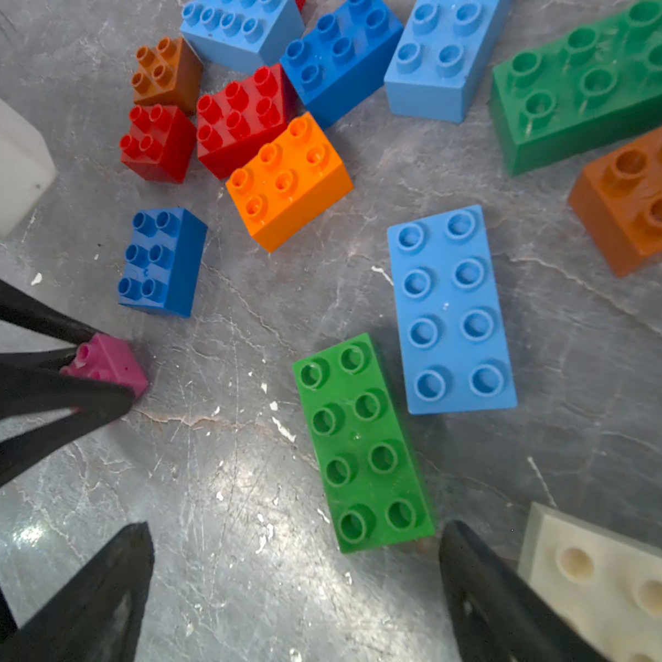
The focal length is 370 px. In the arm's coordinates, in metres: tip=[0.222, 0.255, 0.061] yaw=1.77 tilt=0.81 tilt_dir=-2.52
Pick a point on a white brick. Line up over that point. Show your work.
White brick: pixel (606, 577)
Going straight down, the gripper lands at: (333, 518)
Error right in the picture ≈ 0.072 m
Error up in the picture ≈ -0.007 m
Picture right, in the arm's axes = (cos(yaw), sin(yaw)) = (cos(1.77), sin(1.77)) = (-0.198, 0.980)
Picture up, in the arm's axes = (-sin(yaw), cos(yaw)) = (-0.980, -0.198)
Move = error right · picture right + error up · picture up = 0.072 · (-0.198, 0.980) + (-0.007) · (-0.980, -0.198) = (-0.007, 0.072) m
Target = tip + move = (0.222, 0.255) + (-0.007, 0.072) = (0.215, 0.327) m
Length of the move = √((-0.007)² + 0.072²) = 0.072 m
Lined up before the move (within 0.02 m)? 0.072 ≥ 0.02, so no
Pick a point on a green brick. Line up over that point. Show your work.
Green brick: pixel (363, 445)
Going straight down, the gripper lands at: (333, 518)
Error right in the picture ≈ 0.010 m
Error up in the picture ≈ 0.021 m
Picture right, in the arm's axes = (cos(yaw), sin(yaw)) = (cos(1.77), sin(1.77)) = (-0.198, 0.980)
Picture up, in the arm's axes = (-sin(yaw), cos(yaw)) = (-0.980, -0.198)
Move = error right · picture right + error up · picture up = 0.010 · (-0.198, 0.980) + 0.021 · (-0.980, -0.198) = (-0.023, 0.006) m
Target = tip + move = (0.222, 0.255) + (-0.023, 0.006) = (0.199, 0.261) m
Length of the move = √((-0.023)² + 0.006²) = 0.024 m
Lined up before the move (within 0.02 m)? 0.024 ≥ 0.02, so no
